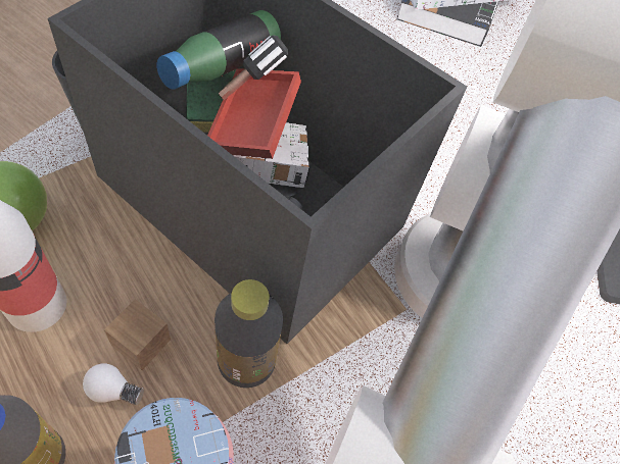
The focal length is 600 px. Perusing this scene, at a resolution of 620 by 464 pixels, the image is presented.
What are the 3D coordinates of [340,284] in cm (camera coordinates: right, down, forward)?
(3.1, 5.4, 62.4)

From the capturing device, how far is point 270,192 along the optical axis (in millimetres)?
435

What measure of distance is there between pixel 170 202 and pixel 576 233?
37.1 cm

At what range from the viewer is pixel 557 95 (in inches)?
13.56

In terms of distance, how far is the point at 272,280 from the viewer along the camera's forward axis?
52.9 centimetres

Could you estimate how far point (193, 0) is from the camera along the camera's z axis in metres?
0.627

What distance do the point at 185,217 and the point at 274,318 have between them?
149 millimetres

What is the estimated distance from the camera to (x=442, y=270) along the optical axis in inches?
24.22

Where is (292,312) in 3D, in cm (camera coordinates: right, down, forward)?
(-1.6, 7.3, 54.3)

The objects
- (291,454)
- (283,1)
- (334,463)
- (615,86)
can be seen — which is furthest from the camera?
(283,1)

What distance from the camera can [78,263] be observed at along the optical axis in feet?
2.061

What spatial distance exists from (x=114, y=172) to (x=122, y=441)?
13.01 inches

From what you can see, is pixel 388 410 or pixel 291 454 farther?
pixel 291 454

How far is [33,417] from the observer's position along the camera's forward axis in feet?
1.463

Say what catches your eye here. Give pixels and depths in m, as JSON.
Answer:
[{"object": "block", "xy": [138, 333], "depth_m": 0.552}, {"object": "tray", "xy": [255, 114], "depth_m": 0.562}, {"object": "bottle", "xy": [9, 441], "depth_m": 0.422}]

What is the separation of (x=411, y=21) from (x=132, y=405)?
65.9 centimetres

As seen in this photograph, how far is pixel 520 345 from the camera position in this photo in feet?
1.192

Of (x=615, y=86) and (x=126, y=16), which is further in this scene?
(x=126, y=16)
